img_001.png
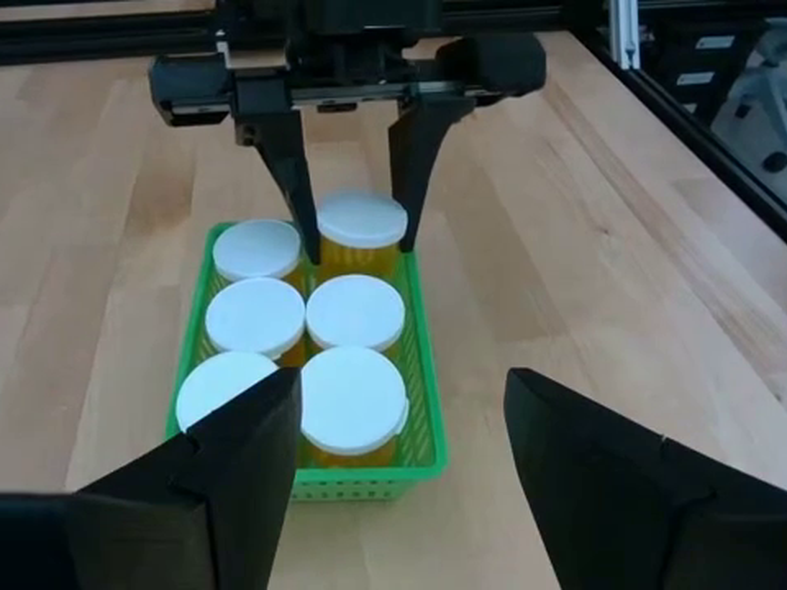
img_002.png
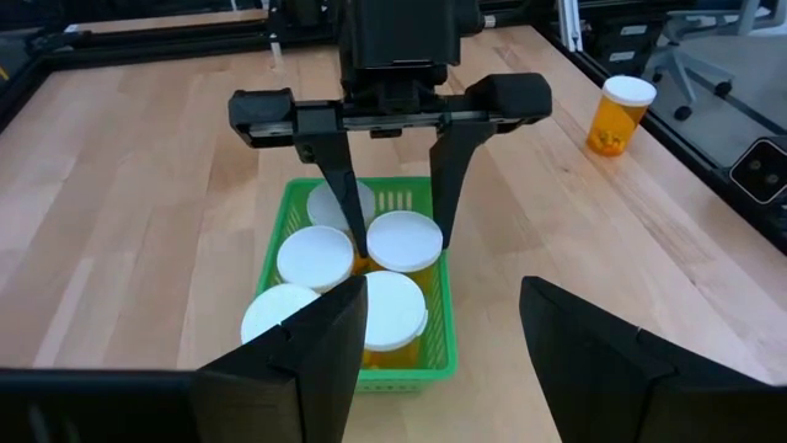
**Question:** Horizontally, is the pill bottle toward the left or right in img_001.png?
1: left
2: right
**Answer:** 1

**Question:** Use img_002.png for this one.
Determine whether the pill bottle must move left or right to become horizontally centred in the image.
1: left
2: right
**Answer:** 1

